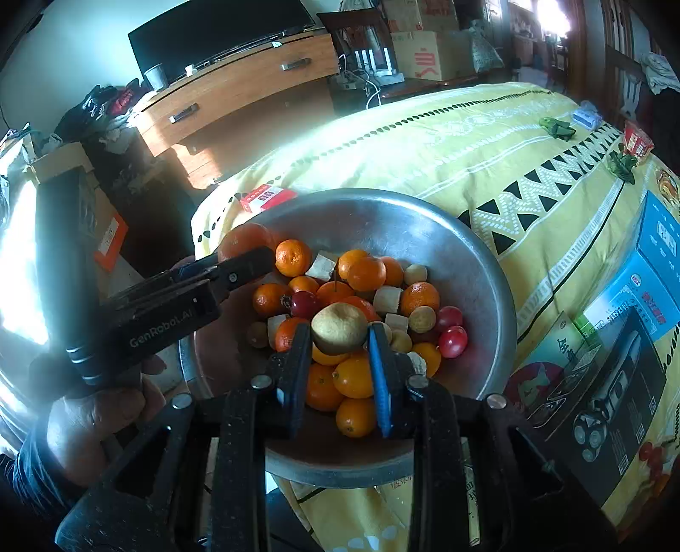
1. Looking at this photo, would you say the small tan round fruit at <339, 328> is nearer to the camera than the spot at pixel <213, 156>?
Yes
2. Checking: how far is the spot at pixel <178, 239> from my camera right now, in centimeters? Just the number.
108.4
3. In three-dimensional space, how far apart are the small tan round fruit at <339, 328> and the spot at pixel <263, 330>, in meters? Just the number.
0.158
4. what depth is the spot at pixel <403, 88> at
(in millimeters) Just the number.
1090
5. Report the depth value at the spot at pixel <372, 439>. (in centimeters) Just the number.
16.5
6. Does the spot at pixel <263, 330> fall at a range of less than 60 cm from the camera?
Yes
